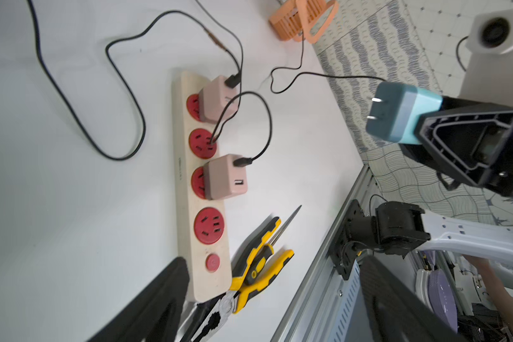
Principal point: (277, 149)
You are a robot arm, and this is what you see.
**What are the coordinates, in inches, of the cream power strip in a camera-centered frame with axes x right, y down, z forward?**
[-3.8, 1.8, 9.0]

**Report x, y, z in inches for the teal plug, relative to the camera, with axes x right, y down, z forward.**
[3.8, -1.0, 6.6]

